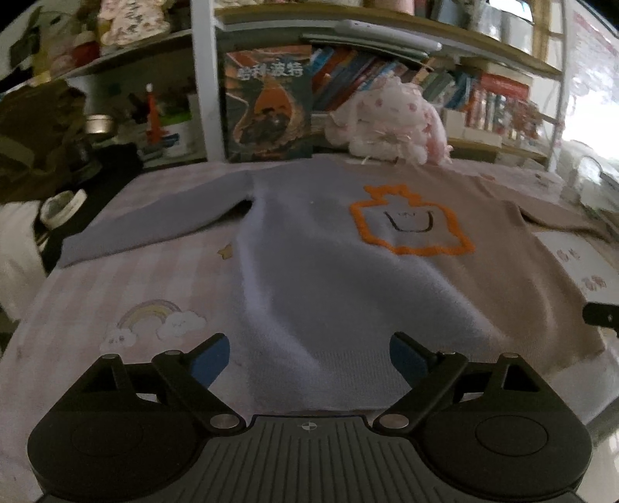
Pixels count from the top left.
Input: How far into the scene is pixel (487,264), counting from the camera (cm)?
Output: Pixel (487,264) sits about 26.2 cm away.
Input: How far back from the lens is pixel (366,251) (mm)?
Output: Roughly 271 mm.
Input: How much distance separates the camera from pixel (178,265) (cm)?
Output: Looks like 28.0 cm.
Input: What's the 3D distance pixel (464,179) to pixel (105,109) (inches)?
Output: About 37.2 in apart.
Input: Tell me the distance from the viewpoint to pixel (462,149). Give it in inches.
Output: 23.7 in or so.
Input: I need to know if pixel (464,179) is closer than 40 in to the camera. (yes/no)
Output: Yes
